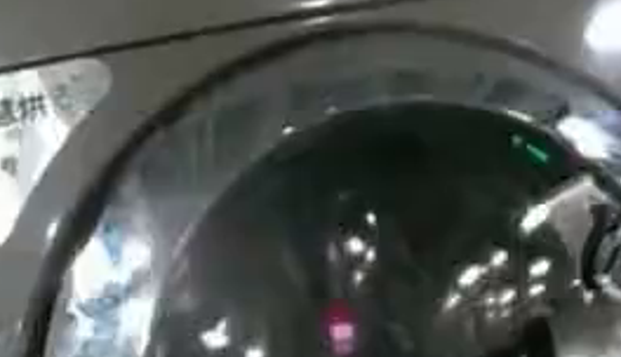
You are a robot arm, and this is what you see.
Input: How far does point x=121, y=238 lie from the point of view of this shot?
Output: Maybe 19.6 in.
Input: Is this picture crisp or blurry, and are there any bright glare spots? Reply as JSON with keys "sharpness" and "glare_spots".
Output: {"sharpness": "blurry", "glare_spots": true}
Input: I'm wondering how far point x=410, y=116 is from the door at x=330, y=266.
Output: I'd say 4.8 in.
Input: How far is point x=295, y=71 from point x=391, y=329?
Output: About 7.6 in, straight-line.
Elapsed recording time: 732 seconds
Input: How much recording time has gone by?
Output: 732 seconds
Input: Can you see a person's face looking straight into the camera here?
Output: No, there is no face looking into the camera.
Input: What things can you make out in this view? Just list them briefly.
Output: dark rounded glass, curved rim, grey panel, pale label with writing, light reflections
